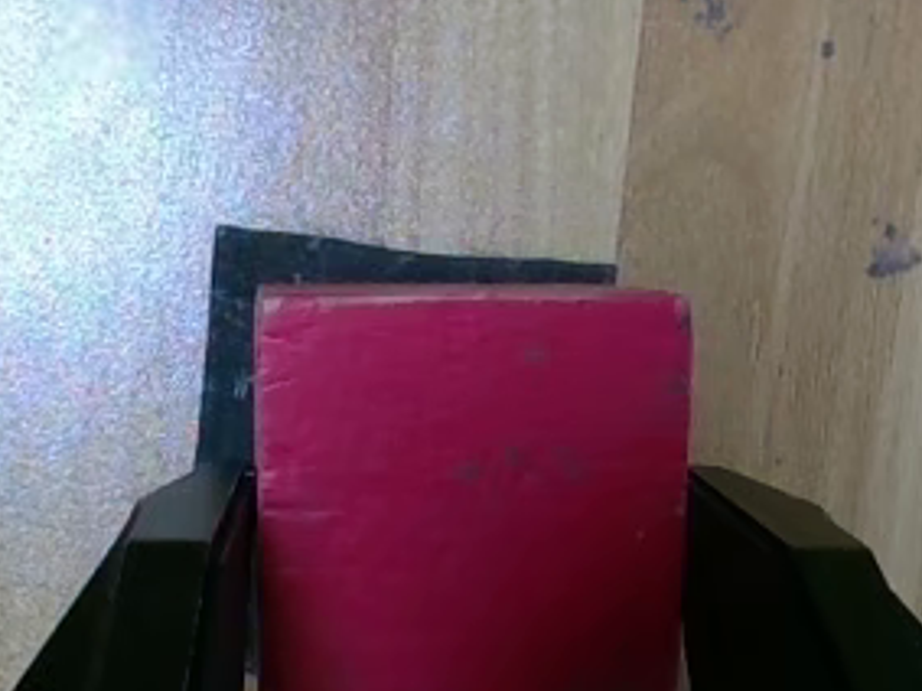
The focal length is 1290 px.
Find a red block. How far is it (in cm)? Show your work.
Location: (470, 500)
Edges: (259, 503), (682, 503)
Apparent size = 682 - 259 = 423 px
Real size: about 3.8 cm
Distance from the camera = focal length * real size / apparent size = 1290 * 3.8 / 423 = 11.6 cm
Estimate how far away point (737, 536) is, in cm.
11.0
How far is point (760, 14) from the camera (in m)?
0.156
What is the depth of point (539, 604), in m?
0.117
